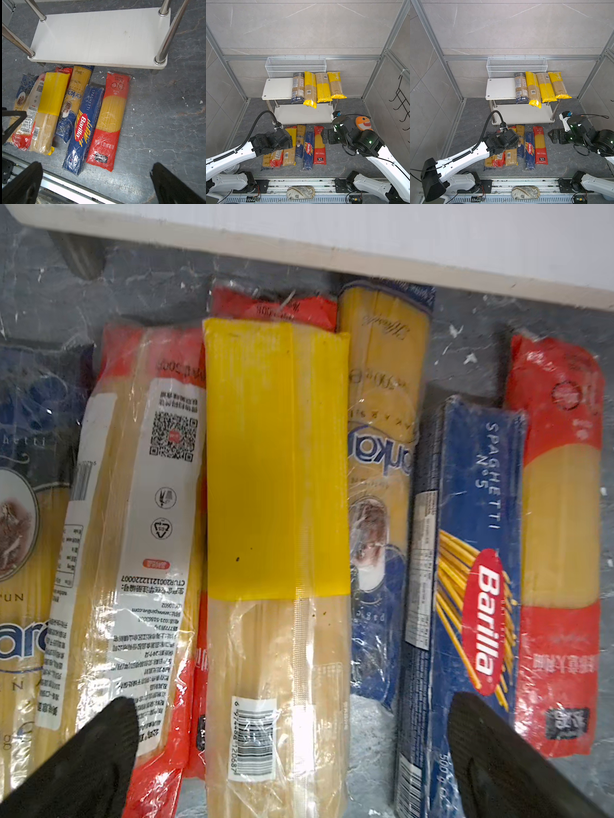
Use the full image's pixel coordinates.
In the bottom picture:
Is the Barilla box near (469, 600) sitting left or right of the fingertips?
Right

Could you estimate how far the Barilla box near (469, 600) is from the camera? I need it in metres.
About 0.228 m

